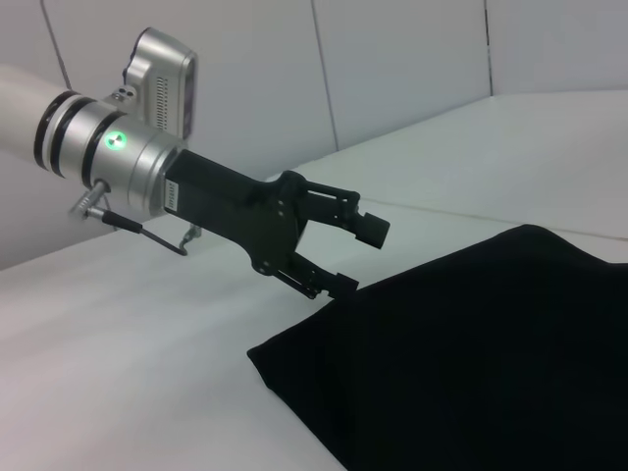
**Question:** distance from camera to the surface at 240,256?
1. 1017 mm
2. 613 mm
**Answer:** 2

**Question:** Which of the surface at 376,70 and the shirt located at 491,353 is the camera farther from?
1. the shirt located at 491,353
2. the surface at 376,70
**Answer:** 2

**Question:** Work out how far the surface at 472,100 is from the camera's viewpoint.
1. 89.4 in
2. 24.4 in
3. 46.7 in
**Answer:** 3

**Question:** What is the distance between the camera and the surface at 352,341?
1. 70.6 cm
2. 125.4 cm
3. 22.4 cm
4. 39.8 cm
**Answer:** 4

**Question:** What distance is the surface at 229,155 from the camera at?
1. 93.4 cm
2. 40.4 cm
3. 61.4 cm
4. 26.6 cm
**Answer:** 1

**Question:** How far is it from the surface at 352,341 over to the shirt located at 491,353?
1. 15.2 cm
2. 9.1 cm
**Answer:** 2

